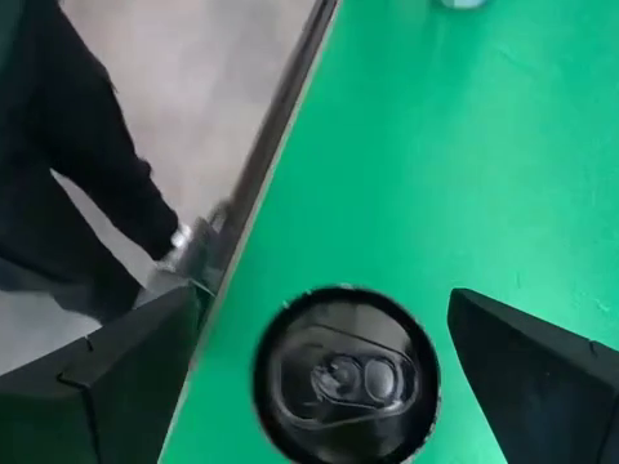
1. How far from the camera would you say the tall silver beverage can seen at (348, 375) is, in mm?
It's 118 mm away.
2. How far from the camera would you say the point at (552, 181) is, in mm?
It's 293 mm away.
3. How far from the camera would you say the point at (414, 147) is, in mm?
It's 319 mm away.
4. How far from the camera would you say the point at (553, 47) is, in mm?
It's 332 mm away.
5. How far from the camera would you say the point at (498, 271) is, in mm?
It's 276 mm away.
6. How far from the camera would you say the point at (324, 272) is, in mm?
It's 294 mm away.
